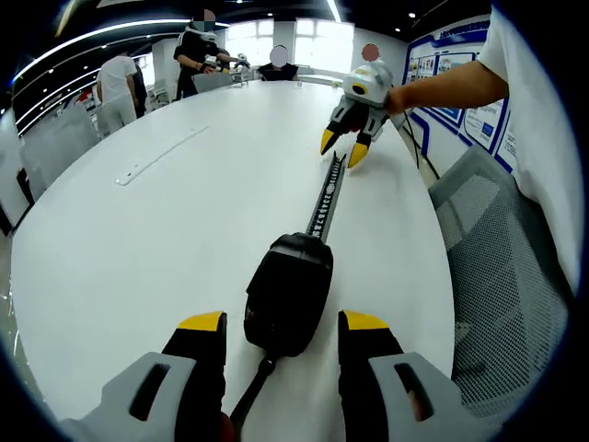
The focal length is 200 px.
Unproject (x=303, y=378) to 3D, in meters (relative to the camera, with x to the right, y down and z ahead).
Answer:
(0.010, 0.129, 0.125)

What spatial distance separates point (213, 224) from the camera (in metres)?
0.239

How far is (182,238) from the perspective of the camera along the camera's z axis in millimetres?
217

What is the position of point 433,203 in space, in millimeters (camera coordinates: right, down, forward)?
(296, -45, 324)

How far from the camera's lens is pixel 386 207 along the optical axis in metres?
0.284

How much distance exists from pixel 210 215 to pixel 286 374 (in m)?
0.213

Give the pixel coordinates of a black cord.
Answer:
[250,396]

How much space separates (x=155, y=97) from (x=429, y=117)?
570.7 cm

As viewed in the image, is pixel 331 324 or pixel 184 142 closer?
pixel 331 324

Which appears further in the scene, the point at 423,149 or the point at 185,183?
the point at 423,149

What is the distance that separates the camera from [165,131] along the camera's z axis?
0.488 metres

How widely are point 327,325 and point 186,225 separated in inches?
8.26

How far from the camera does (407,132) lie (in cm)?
288.3

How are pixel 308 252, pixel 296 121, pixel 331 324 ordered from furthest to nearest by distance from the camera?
pixel 296 121, pixel 331 324, pixel 308 252

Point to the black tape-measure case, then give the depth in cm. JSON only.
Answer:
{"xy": [287, 289], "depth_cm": 9.9}

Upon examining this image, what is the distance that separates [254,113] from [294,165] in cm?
39.0

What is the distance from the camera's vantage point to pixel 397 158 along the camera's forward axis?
423 millimetres

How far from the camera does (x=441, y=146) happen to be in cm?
183.2

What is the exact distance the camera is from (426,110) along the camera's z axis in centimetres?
209.5
